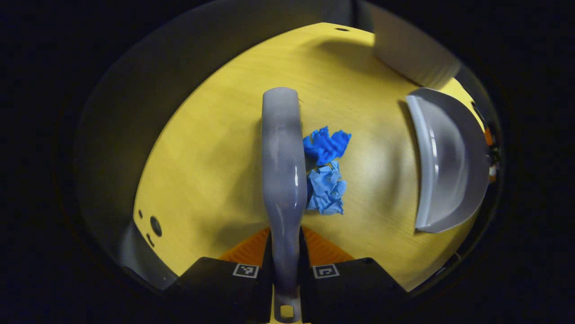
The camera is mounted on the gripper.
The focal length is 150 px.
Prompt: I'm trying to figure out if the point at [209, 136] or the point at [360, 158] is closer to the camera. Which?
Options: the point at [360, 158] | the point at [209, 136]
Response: the point at [360, 158]

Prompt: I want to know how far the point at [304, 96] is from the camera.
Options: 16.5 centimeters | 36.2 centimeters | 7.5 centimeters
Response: 16.5 centimeters

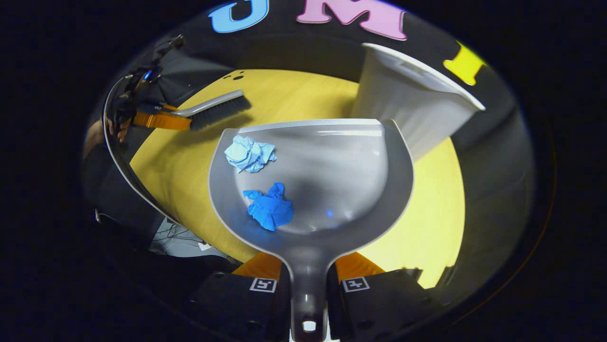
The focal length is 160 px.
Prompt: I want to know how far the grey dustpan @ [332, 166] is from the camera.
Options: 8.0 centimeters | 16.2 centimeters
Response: 16.2 centimeters

